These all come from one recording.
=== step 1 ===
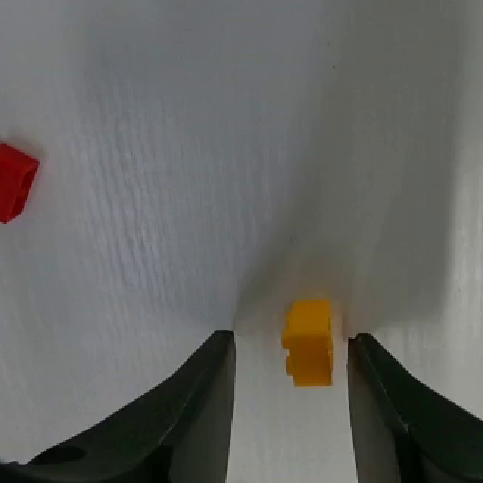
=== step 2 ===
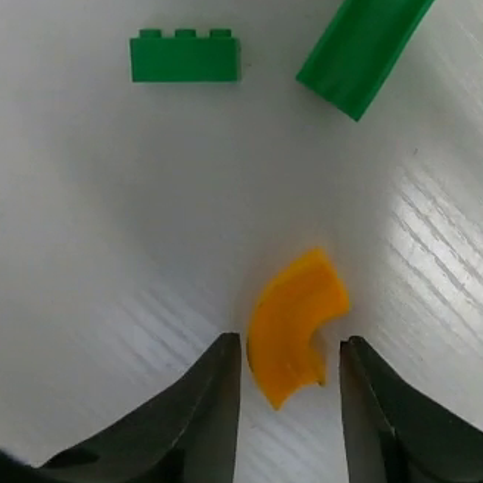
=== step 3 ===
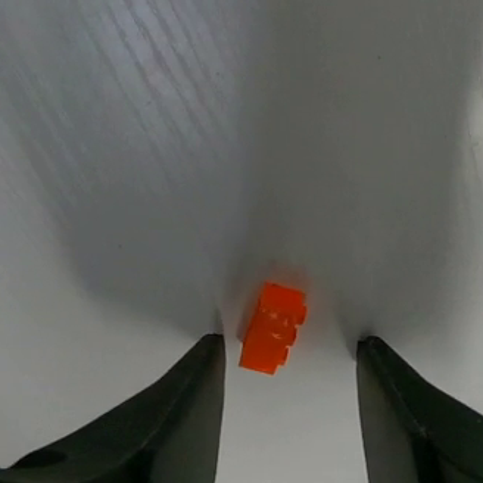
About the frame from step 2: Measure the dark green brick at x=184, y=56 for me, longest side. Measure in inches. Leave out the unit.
1.0

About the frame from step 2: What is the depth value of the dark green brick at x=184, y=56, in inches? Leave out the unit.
5.1

